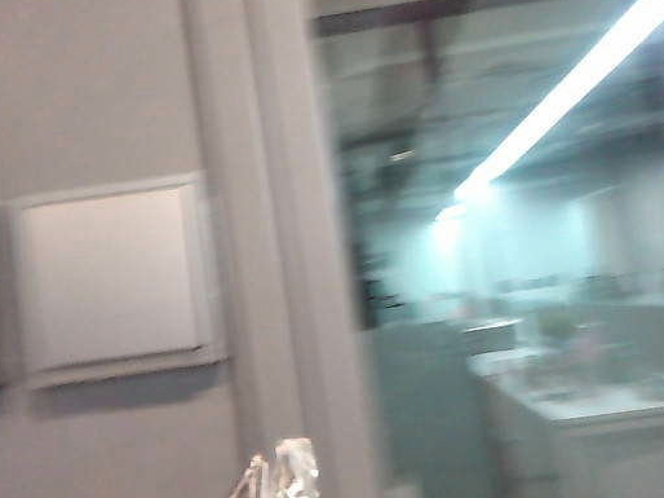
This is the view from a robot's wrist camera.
In the gripper's forward direction, the gap from the tips to the switches at [109, 278] measures 16.1 centimetres.
I need to move sideways to line up with the switches at [109, 278], and the move is 9.8 centimetres to the left.
